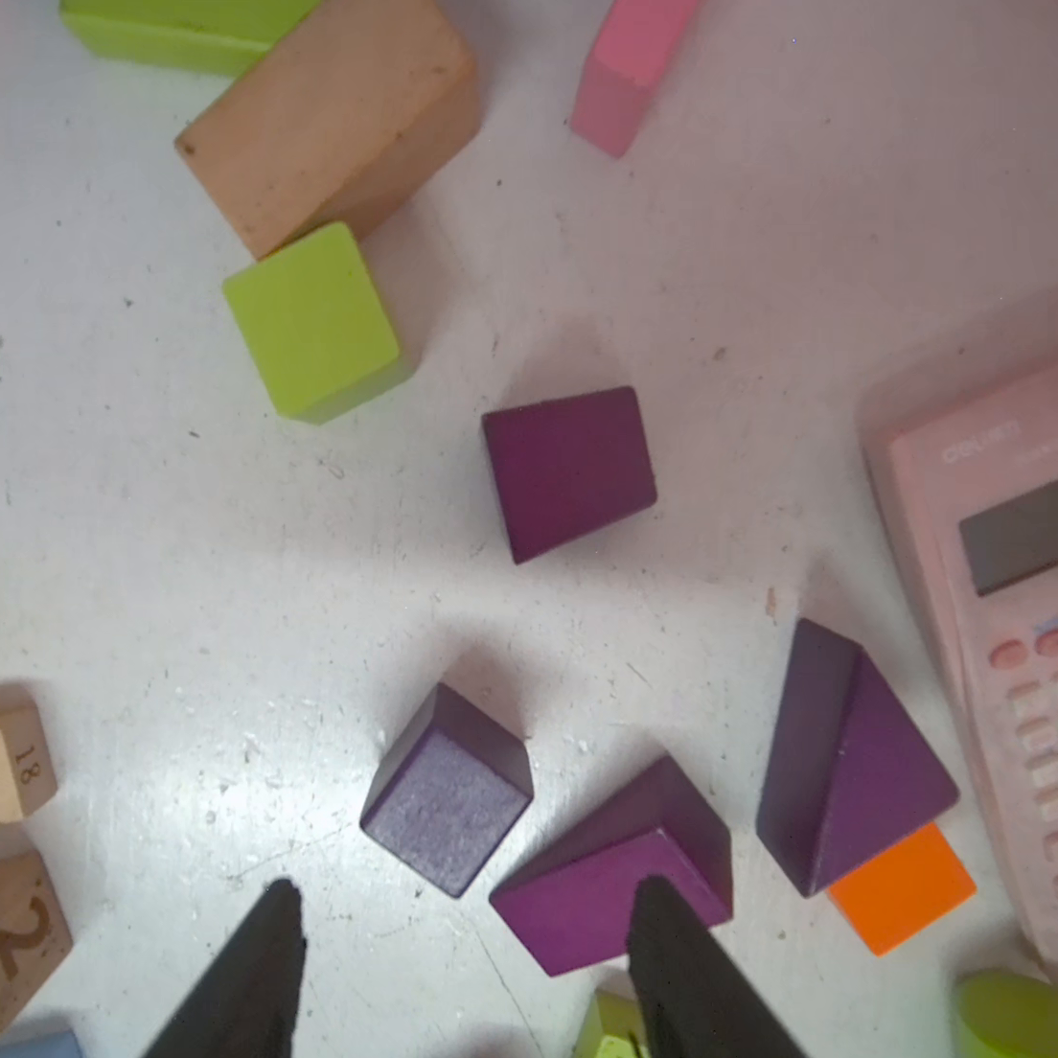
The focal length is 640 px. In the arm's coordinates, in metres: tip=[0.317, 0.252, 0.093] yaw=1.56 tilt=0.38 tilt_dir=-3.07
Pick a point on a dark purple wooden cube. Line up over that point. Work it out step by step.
Dark purple wooden cube: pixel (453, 783)
Going straight down, the gripper lands at: (475, 763)
Gap right in the picture ≈ -0.005 m
Gap up in the picture ≈ -0.005 m
Picture right, in the arm's axes = (cos(yaw), sin(yaw)) = (cos(1.56), sin(1.56)) = (0.011, 1.000)
Picture up, in the arm's axes = (-sin(yaw), cos(yaw)) = (-1.000, 0.011)
Move = gap right · picture right + gap up · picture up = -0.005 · (0.011, 1.000) + (-0.005) · (-1.000, 0.011) = (0.005, -0.005) m
Goal = tip + move = (0.317, 0.252) + (0.005, -0.005) = (0.322, 0.247) m
Distance to move = √(0.005² + (-0.005)²) = 0.007 m
Lined up before the move (within 0.02 m)? 0.007 < 0.02, so yes
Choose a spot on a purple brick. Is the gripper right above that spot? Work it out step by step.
Purple brick: pixel (568, 448)
Going straight down, the gripper lands at: (475, 763)
Gap right in the picture ≈ 0.020 m
Gap up in the picture ≈ 0.067 m
Picture right, in the arm's axes = (cos(yaw), sin(yaw)) = (cos(1.56), sin(1.56)) = (0.011, 1.000)
Picture up, in the arm's axes = (-sin(yaw), cos(yaw)) = (-1.000, 0.011)
Move = gap right · picture right + gap up · picture up = 0.020 · (0.011, 1.000) + 0.067 · (-1.000, 0.011) = (-0.067, 0.021) m
Goal = tip + move = (0.317, 0.252) + (-0.067, 0.021) = (0.250, 0.273) m
Distance to move = √((-0.067)² + 0.021²) = 0.070 m
Lined up (within 0.02 m)? 0.070 ≥ 0.02, so no
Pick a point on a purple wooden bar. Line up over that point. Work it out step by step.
Purple wooden bar: pixel (856, 779)
Going straight down, the gripper lands at: (475, 763)
Gap right in the picture ≈ 0.087 m
Gap up in the picture ≈ -0.002 m
Picture right, in the arm's axes = (cos(yaw), sin(yaw)) = (cos(1.56), sin(1.56)) = (0.011, 1.000)
Picture up, in the arm's axes = (-sin(yaw), cos(yaw)) = (-1.000, 0.011)
Move = gap right · picture right + gap up · picture up = 0.087 · (0.011, 1.000) + (-0.002) · (-1.000, 0.011) = (0.003, 0.087) m
Goal = tip + move = (0.317, 0.252) + (0.003, 0.087) = (0.320, 0.339) m
Distance to move = √(0.003² + 0.087²) = 0.087 m
Lined up before the move (within 0.02 m)? 0.087 ≥ 0.02, so no
